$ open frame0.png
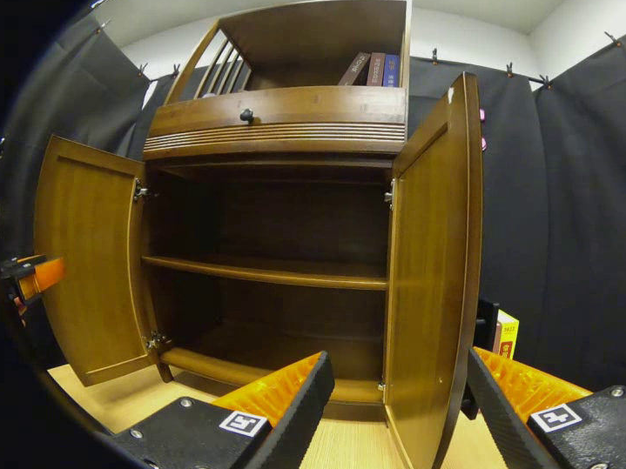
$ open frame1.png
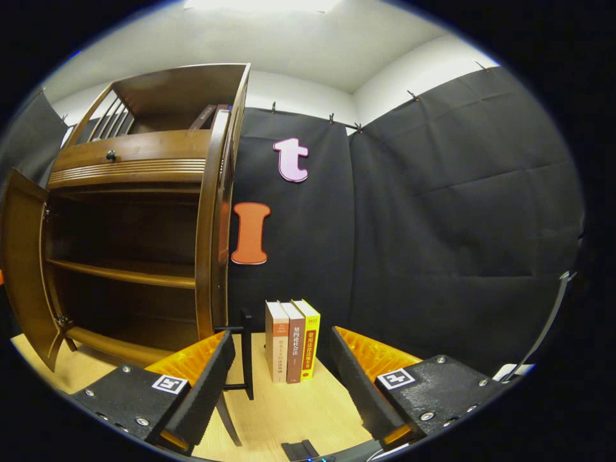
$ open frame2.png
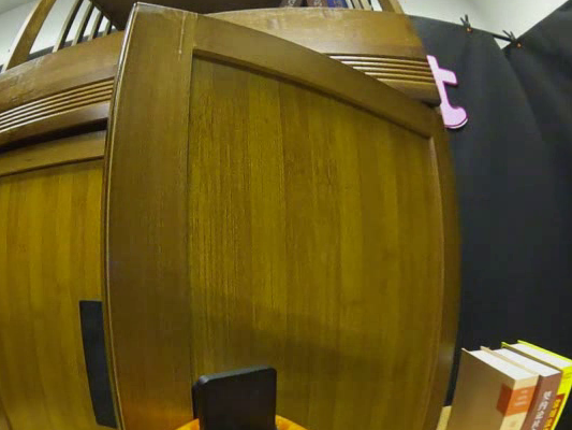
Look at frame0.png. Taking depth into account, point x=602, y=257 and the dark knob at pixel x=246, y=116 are 114 centimeters apart.
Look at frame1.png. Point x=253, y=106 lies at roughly 108 centimeters from the camera.
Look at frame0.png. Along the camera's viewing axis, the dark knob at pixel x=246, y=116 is 49 centimeters out.
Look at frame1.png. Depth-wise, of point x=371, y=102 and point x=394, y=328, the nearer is point x=394, y=328.
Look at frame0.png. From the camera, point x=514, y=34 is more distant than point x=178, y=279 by 56 centimeters.
